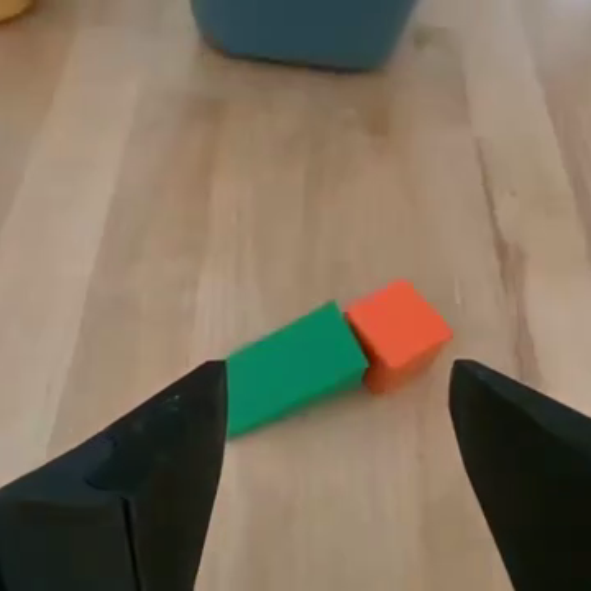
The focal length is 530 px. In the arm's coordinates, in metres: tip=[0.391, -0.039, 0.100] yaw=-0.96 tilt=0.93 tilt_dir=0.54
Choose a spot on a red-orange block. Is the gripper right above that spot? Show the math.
Red-orange block: at (398, 334)
Going straight down, the gripper lands at: (293, 504)
Offset right in the picture ≈ 0.037 m
Offset up in the picture ≈ 0.053 m
Picture right, in the arm's axes = (cos(yaw), sin(yaw)) = (cos(-0.96), sin(-0.96)) = (0.574, -0.819)
Picture up, in the arm's axes = (-sin(yaw), cos(yaw)) = (0.819, 0.574)
Move = offset right · picture right + offset up · picture up = 0.037 · (0.574, -0.819) + 0.053 · (0.819, 0.574) = (0.065, 0.000) m
Target = tip + move = (0.391, -0.039) + (0.065, 0.000) = (0.456, -0.039) m
Distance to move = √(0.065² + 0.000²) = 0.065 m
Lined up (within 0.02 m)? 0.065 ≥ 0.02, so no
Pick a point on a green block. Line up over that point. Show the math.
Green block: at (286, 373)
Going straight down, the gripper lands at: (293, 504)
Offset right in the picture ≈ -0.004 m
Offset up in the picture ≈ 0.043 m
Picture right, in the arm's axes = (cos(yaw), sin(yaw)) = (cos(-0.96), sin(-0.96)) = (0.574, -0.819)
Picture up, in the arm's axes = (-sin(yaw), cos(yaw)) = (0.819, 0.574)
Move = offset right · picture right + offset up · picture up = -0.004 · (0.574, -0.819) + 0.043 · (0.819, 0.574) = (0.033, 0.028) m
Target = tip + move = (0.391, -0.039) + (0.033, 0.028) = (0.424, -0.011) m
Distance to move = √(0.033² + 0.028²) = 0.043 m
Lined up before moving (within 0.02 m)? 0.043 ≥ 0.02, so no
